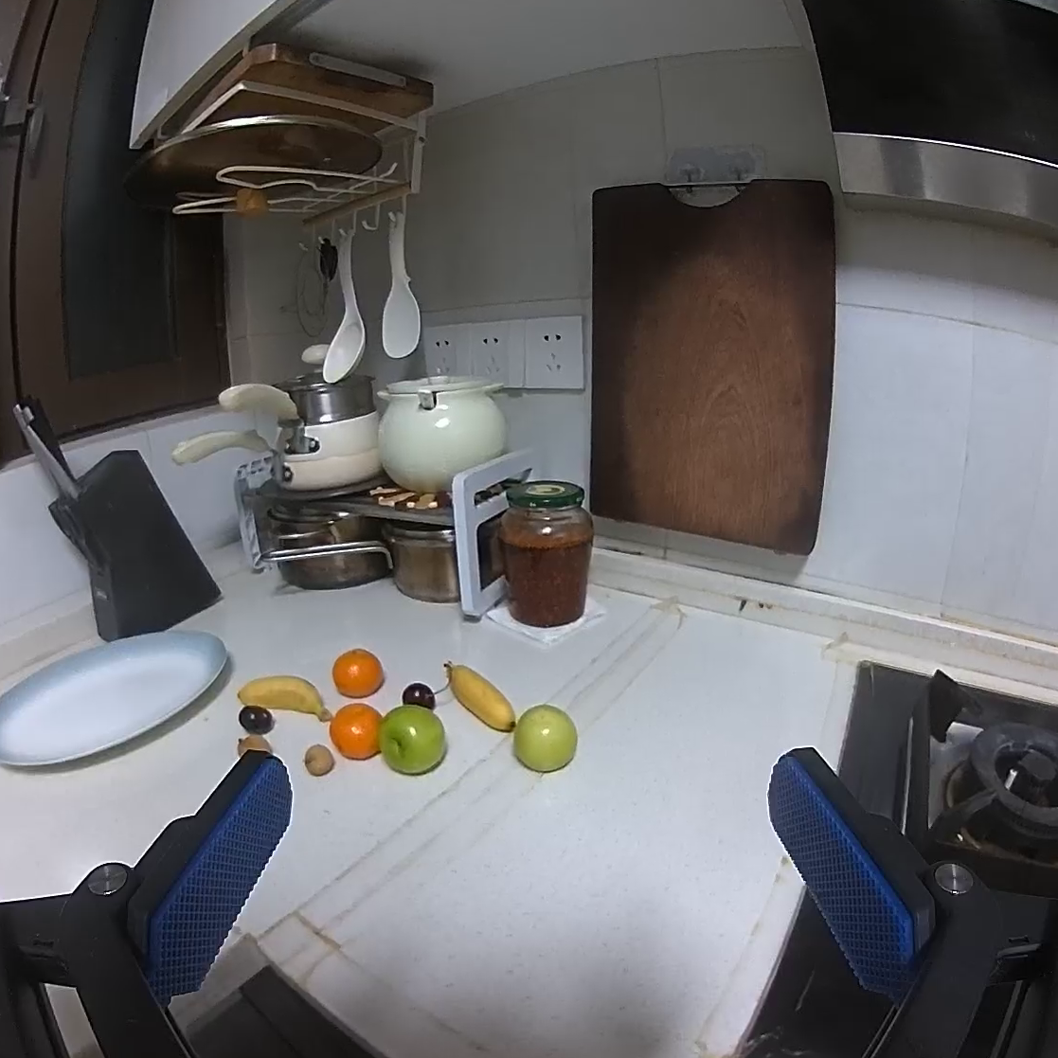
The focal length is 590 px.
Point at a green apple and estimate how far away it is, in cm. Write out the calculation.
Position in the image: (544, 732)
Edge pixels: (545, 705), (545, 772)
Size in pixels = 772 − 705 = 67 px
Actual size ≈ 5.1 cm
Depth = focal length × actual size / size in pixels = 590 × 5.1 / 67 = 44.9 cm
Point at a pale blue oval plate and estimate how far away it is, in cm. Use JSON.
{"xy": [85, 702], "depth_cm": 48.7}
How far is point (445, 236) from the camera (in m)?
0.702
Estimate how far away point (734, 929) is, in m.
0.282
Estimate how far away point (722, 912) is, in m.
0.296
